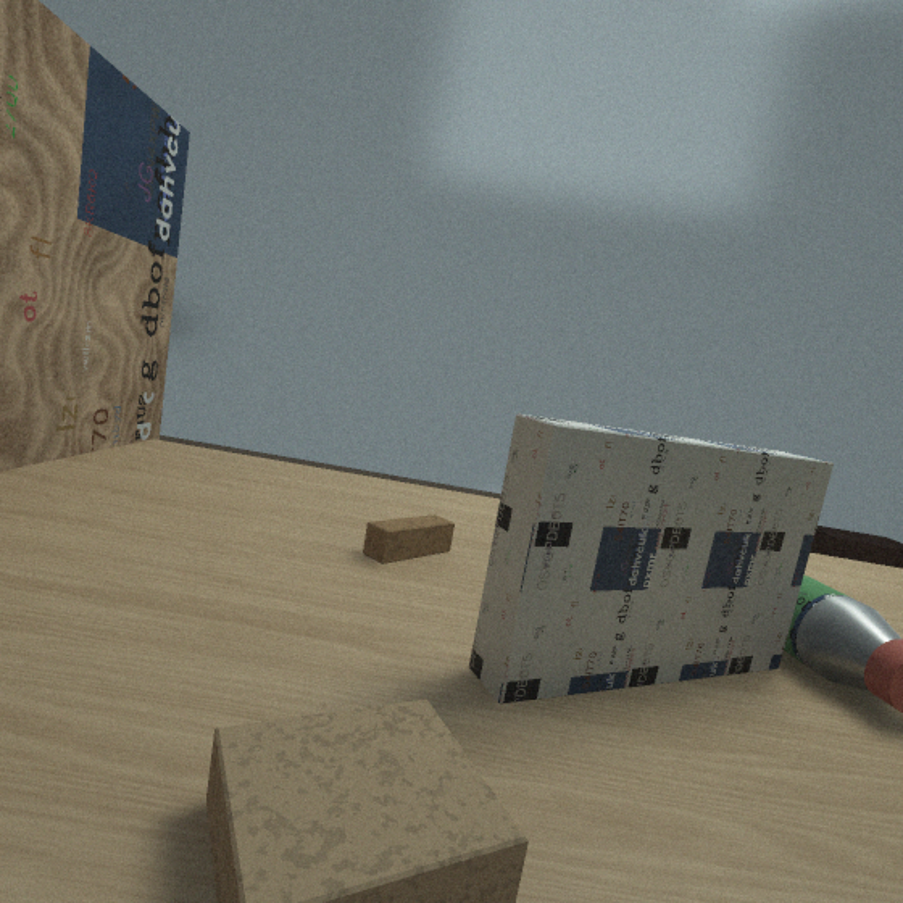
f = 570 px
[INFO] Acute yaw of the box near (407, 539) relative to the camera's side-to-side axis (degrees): 48
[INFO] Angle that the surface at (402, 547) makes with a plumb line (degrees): 0
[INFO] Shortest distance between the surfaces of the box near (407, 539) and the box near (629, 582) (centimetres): 12
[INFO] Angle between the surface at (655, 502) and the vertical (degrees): 0
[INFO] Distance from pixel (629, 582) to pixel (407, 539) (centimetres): 16
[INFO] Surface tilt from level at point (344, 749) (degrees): 0
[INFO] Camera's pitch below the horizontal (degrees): 8
